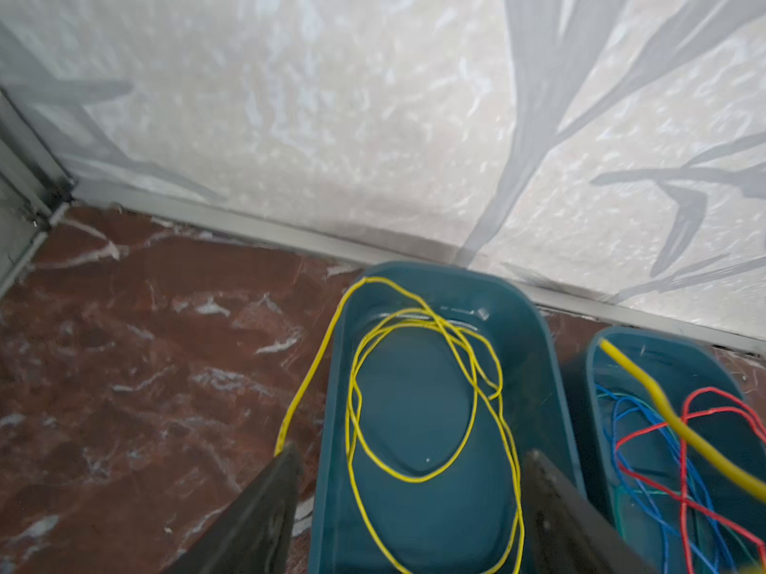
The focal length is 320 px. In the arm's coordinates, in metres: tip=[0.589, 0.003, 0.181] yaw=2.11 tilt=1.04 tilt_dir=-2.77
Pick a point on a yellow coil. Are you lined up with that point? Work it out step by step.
Yellow coil: pixel (414, 476)
Spot straight below the gripper: (345, 487)
Gap right in the picture ≈ 0.050 m
Gap up in the picture ≈ 0.006 m
Picture right, in the arm's axes = (cos(yaw), sin(yaw)) = (cos(2.11), sin(2.11)) = (-0.513, 0.858)
Picture up, in the arm's axes = (-sin(yaw), cos(yaw)) = (-0.858, -0.513)
Move = gap right * picture right + gap up * picture up = 0.050 * (-0.513, 0.858) + 0.006 * (-0.858, -0.513) = (-0.031, 0.040) m
Goal = tip + move = (0.589, 0.003) + (-0.031, 0.040) = (0.558, 0.043) m
Length of the move = sqrt((-0.031)^2 + 0.040^2) = 0.051 m
Lined up (within 0.02 m)? 0.051 >= 0.02, so no
